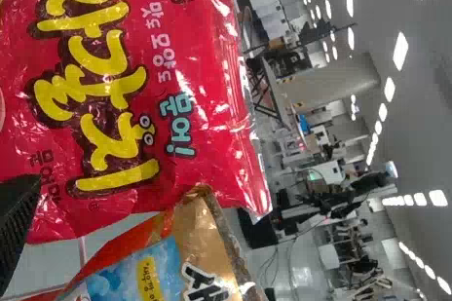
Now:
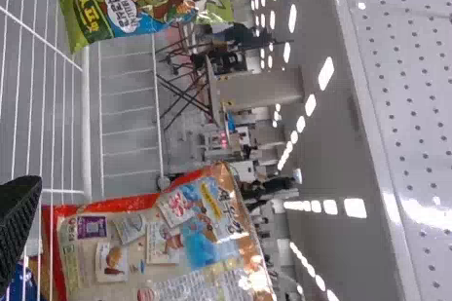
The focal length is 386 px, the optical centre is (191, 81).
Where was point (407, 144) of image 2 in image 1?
out of view
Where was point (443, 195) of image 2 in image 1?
out of view
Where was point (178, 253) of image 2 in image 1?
out of view
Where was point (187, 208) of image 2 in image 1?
out of view
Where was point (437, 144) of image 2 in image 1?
out of view
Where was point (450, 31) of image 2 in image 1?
out of view
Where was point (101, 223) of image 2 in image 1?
out of view
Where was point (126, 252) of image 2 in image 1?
out of view
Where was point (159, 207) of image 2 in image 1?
out of view
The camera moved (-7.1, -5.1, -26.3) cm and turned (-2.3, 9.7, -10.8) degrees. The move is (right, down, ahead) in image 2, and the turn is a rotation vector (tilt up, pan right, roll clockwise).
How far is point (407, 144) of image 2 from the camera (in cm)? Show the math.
Same point in image 1: out of view, so can't triangulate
Depth by eye ≈ 42.9 cm
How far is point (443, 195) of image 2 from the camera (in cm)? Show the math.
Same point in image 1: out of view, so can't triangulate
Depth by eye ≈ 40.8 cm
